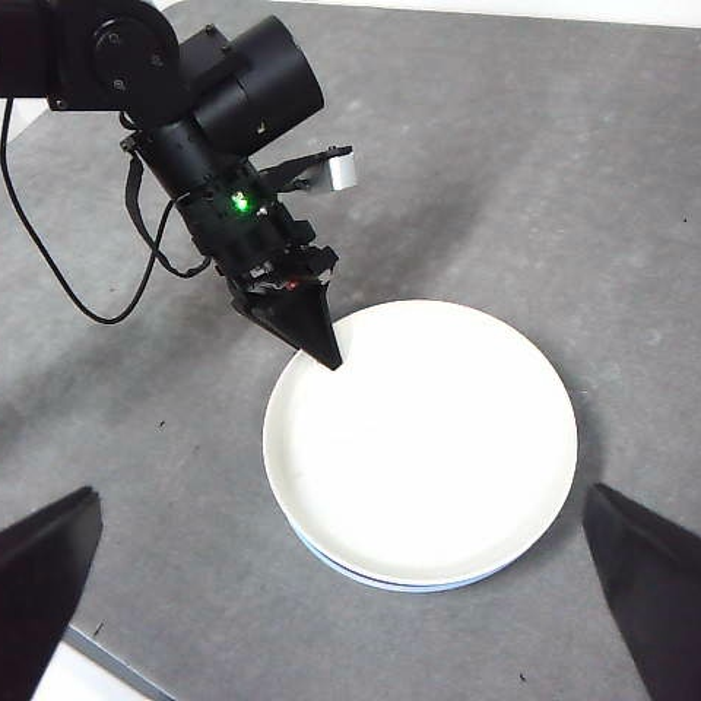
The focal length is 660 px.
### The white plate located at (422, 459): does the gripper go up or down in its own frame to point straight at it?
Down

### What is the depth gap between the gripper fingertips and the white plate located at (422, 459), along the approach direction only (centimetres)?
28.7 centimetres

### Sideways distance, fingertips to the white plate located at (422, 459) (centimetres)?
Right by 5.5 centimetres

